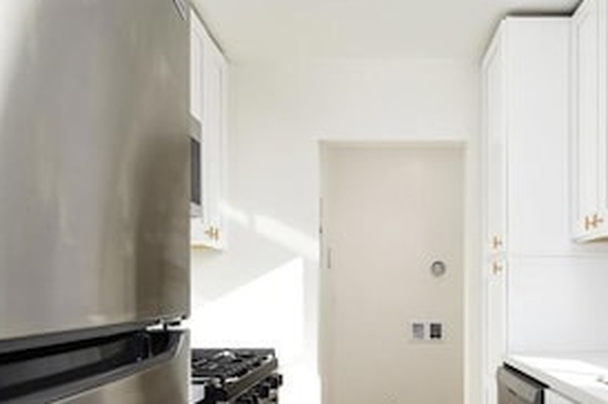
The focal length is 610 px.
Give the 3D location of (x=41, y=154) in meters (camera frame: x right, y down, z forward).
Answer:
(-0.20, -0.03, 0.51)

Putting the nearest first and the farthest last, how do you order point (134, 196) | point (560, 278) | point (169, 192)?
point (134, 196) < point (169, 192) < point (560, 278)

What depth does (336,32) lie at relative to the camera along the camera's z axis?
318 cm

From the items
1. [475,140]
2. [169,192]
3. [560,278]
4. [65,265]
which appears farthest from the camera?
[475,140]

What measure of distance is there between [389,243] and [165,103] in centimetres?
436

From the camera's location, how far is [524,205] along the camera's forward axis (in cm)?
270

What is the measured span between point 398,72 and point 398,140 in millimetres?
383

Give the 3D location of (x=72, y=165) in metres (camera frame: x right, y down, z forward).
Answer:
(-0.19, -0.03, 0.55)

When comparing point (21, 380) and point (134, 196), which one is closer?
point (21, 380)

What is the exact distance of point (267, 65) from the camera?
3.61 m

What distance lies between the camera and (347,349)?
5.01m

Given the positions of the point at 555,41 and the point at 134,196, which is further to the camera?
the point at 555,41

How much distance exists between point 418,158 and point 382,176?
328mm

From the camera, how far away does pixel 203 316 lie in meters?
3.44

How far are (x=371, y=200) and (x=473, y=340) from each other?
6.56 ft

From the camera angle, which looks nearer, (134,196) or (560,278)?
(134,196)

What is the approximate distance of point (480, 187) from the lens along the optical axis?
131 inches

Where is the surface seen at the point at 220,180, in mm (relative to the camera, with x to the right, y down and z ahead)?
(-416, -91, 3359)

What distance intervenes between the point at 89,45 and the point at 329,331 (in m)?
3.91

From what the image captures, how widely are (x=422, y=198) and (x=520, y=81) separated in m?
2.33

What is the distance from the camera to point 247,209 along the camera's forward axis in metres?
3.52

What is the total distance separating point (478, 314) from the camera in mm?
3258

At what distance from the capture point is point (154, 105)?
75 centimetres
